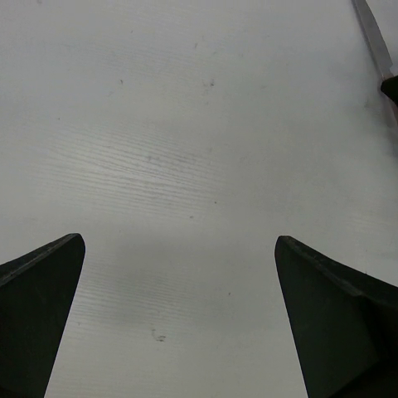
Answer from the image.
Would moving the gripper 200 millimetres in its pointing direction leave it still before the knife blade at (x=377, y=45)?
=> yes
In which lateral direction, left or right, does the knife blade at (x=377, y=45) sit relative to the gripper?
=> right
